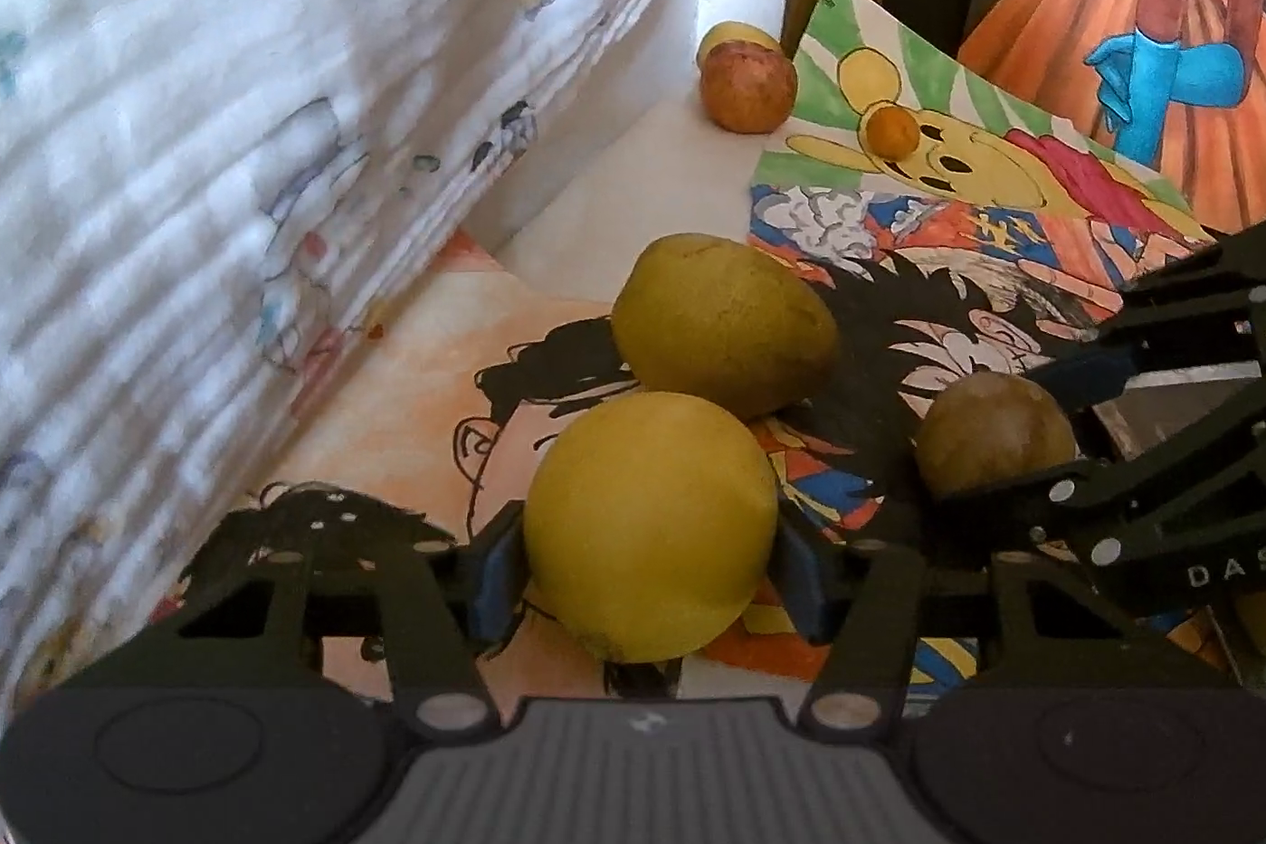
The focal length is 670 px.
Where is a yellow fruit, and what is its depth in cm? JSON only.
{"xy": [651, 507], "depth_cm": 12.1}
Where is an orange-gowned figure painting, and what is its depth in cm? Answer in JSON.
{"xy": [1148, 42], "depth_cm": 56.9}
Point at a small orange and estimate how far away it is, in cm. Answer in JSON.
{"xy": [892, 132], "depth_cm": 40.4}
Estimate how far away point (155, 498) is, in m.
0.10
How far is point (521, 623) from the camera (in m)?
0.15
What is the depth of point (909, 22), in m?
0.64
